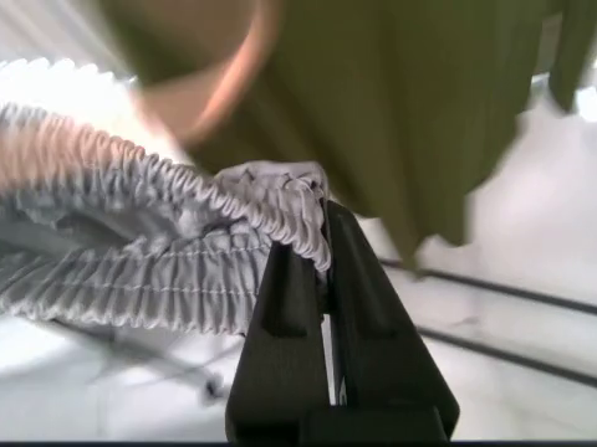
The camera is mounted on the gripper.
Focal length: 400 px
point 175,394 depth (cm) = 102
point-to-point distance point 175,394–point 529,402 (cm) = 81
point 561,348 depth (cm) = 84
